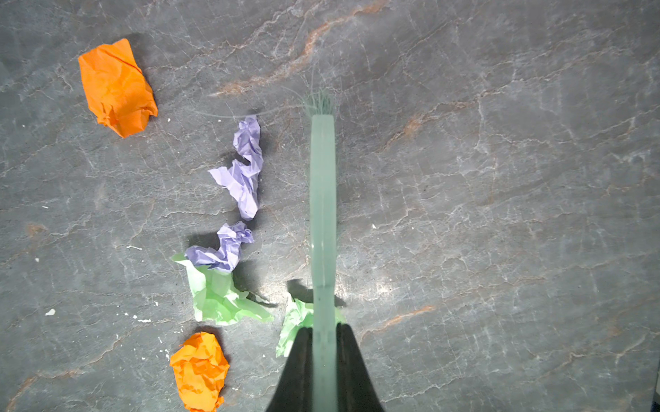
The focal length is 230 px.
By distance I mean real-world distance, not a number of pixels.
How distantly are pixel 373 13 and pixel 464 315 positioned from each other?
0.280m

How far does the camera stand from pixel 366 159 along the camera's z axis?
0.712 feet

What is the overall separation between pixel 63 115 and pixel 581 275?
0.515 metres

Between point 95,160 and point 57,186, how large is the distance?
47 millimetres

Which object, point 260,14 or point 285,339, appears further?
point 285,339

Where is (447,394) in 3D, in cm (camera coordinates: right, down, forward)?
(12.5, 18.9, 25.3)

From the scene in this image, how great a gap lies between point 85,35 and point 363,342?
37.5 cm

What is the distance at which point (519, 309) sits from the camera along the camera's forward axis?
0.241 meters

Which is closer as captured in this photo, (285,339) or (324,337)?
(324,337)

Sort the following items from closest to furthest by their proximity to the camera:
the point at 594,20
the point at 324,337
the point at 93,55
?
the point at 324,337, the point at 93,55, the point at 594,20

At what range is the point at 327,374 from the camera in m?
0.070

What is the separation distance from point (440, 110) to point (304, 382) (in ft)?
0.725

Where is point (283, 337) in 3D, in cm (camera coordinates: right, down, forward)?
(-4.6, 12.2, 22.9)

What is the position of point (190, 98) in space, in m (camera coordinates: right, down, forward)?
(-0.127, -0.091, 0.207)

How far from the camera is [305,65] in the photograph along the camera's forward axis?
20.5cm

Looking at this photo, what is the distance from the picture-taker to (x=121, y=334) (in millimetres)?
238

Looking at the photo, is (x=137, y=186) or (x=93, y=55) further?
(x=137, y=186)

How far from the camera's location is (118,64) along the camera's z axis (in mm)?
186

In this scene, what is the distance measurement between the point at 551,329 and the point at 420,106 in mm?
249

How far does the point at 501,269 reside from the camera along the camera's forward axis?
0.768 ft

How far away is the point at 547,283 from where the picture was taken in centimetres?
23.7

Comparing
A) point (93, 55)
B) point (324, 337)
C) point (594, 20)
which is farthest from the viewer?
point (594, 20)

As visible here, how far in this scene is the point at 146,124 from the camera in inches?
7.93
